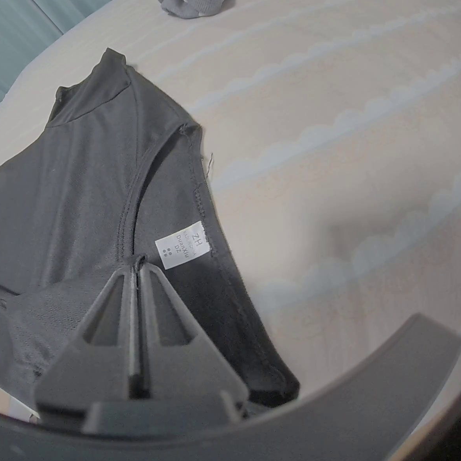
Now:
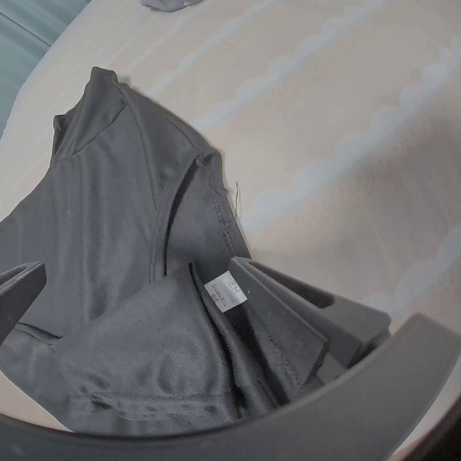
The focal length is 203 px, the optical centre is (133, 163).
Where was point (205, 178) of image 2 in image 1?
[185, 146]
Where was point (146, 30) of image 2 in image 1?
[160, 30]
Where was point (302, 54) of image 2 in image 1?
[287, 64]
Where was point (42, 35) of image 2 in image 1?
[57, 21]
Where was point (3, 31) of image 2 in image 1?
[24, 7]
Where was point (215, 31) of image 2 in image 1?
[219, 38]
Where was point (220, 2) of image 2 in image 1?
[229, 17]
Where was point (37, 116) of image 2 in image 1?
[38, 91]
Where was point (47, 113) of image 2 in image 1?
[51, 88]
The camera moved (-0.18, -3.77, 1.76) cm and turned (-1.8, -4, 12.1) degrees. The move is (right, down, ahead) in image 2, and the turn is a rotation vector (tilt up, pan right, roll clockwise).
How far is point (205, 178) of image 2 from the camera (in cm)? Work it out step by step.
In image 1: (185, 146)
Lens distortion: small
Without the rotation = (185, 146) rotated by (1.8, 4, -12.1) degrees = (195, 127)
Parallax in y = 127 - 178 = -51 px
Pixels from centre = 127 - 163 = -36 px
Depth = (focal length * move down - pixels from centre * move ahead) / parallax = (203 * (-3.77) - (-36) * 1.76) / (-51) = (-765.31 - (-63.36)) / (-51) = -701.95 / (-51) = 13.8 cm
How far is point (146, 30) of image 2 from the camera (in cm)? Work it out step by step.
In image 1: (160, 30)
Lens distortion: too large to triangulate
Depth by eye ~ 27.8 cm
